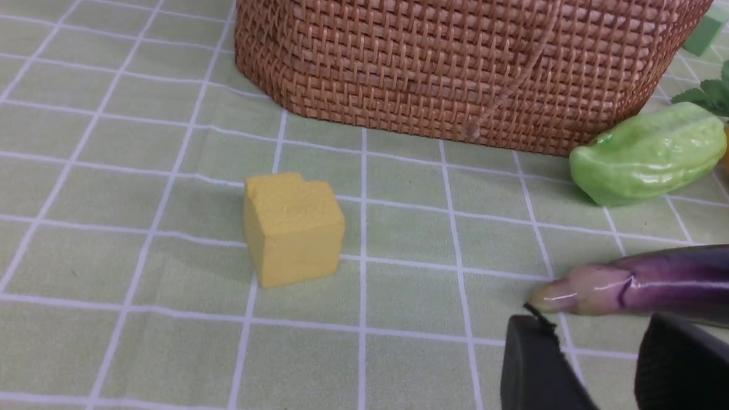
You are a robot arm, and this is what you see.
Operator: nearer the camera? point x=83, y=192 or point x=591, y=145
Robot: Point x=83, y=192.
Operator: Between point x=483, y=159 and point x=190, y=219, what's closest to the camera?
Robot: Point x=190, y=219.
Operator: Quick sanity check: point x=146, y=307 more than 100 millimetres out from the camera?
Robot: Yes.
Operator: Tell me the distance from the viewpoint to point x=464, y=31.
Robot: Roughly 277 millimetres.
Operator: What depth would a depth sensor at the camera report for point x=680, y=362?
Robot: Roughly 97 millimetres.
